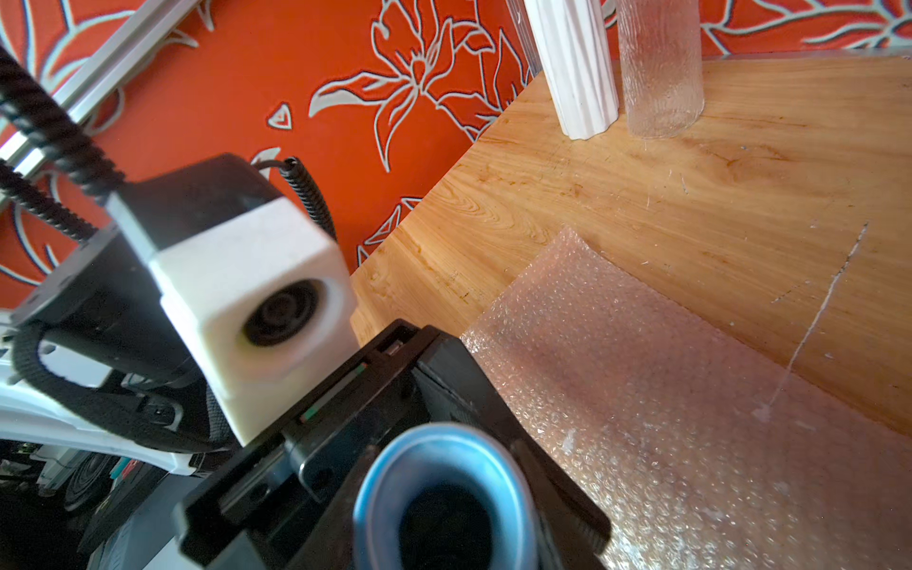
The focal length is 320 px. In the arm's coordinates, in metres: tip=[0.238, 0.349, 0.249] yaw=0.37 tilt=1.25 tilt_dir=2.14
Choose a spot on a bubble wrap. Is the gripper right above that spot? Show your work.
Bubble wrap: at (691, 418)
Where the gripper would land: (603, 539)
Error right in the picture ≈ 0.087 m
Error up in the picture ≈ 0.068 m
Picture right, in the arm's axes = (cos(yaw), sin(yaw)) = (cos(0.37), sin(0.37)) = (0.932, 0.362)
Picture up, in the arm's axes = (-sin(yaw), cos(yaw)) = (-0.362, 0.932)
Move = error right · picture right + error up · picture up = 0.087 · (0.932, 0.362) + 0.068 · (-0.362, 0.932) = (0.056, 0.095) m
Goal = tip + move = (0.238, 0.349) + (0.056, 0.095) = (0.294, 0.444) m
Distance to move = √(0.056² + 0.095²) = 0.110 m
Lined up (within 0.02 m)? 0.110 ≥ 0.02, so no
